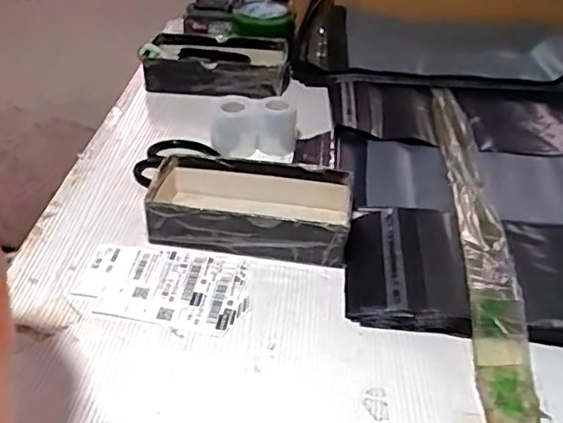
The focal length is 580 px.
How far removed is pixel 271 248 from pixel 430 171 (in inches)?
11.11

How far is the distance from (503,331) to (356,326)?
13.1cm

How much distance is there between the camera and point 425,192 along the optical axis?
2.394 feet

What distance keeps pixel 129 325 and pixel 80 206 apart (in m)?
0.205

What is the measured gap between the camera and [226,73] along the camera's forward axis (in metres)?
0.879

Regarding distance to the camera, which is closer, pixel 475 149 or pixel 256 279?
pixel 256 279

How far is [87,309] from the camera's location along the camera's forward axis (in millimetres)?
537

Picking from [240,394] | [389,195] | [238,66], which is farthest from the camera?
[238,66]

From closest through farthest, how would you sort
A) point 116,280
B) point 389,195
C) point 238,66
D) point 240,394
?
point 240,394 < point 116,280 < point 389,195 < point 238,66

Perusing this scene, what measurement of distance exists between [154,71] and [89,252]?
0.392 meters

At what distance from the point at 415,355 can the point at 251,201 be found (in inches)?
10.32

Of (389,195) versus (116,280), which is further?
(389,195)

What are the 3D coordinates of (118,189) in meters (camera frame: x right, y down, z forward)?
(-0.198, -0.027, 0.692)

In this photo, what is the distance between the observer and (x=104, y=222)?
25.18 inches

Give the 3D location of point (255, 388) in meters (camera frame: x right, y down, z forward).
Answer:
(-0.022, 0.148, 0.485)

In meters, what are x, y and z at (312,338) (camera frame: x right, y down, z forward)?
(0.028, 0.116, 0.532)

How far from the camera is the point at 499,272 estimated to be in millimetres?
588

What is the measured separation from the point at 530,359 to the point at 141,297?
1.164 ft

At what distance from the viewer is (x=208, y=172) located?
0.669 metres

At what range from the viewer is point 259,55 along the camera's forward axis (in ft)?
3.046

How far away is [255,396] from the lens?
47.8 cm

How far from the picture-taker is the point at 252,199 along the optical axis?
0.677 meters

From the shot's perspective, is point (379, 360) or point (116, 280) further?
point (116, 280)
